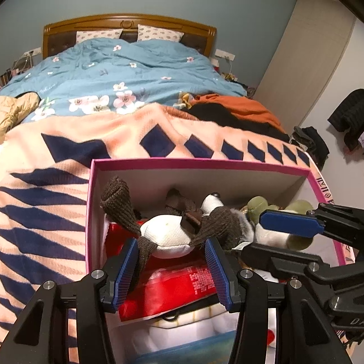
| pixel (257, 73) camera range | 71.2 in |
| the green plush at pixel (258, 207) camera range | 7.5 in |
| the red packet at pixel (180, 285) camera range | 5.8 in |
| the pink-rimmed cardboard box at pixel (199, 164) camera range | 6.4 in |
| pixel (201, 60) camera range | 47.1 in |
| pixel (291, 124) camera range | 62.8 in |
